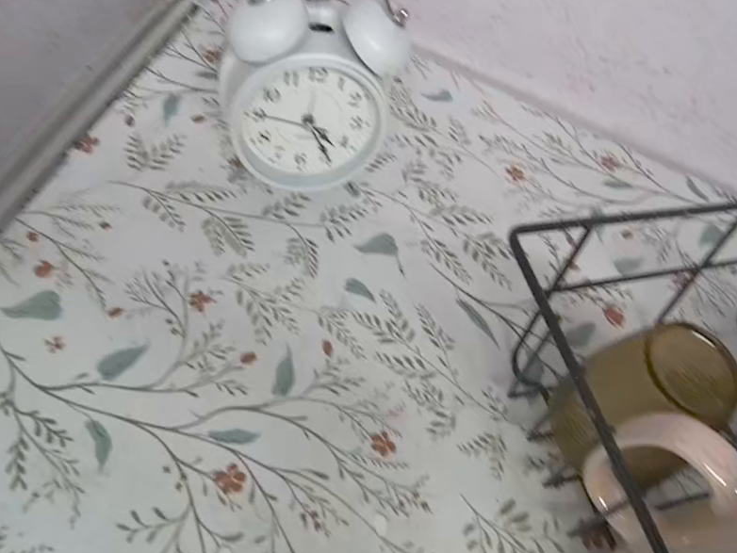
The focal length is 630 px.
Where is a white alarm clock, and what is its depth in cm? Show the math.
Position in the image: (314, 56)
Edges: (226, 47), (386, 97)
Size in the image = sqrt((386 - 226)**2 + (97 - 47)**2) = 168 px
Actual size ~ 9.7 cm
Depth = focal length * actual size / size in the image = 630 * 9.7 / 168 = 36.4 cm
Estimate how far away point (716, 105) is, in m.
0.51
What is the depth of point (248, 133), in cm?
40.5
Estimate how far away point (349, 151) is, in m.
0.41
